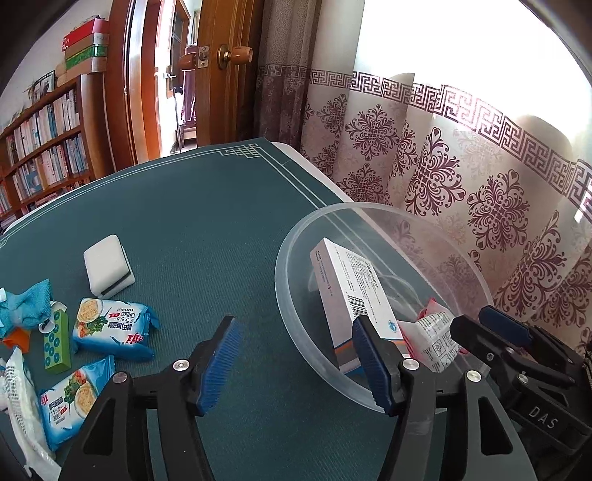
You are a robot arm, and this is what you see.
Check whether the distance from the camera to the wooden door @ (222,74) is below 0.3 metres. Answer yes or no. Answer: No.
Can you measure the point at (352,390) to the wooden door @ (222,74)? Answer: ~0.654 metres.
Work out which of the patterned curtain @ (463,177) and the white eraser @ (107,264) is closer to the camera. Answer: The white eraser.
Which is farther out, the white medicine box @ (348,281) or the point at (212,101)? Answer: The point at (212,101).
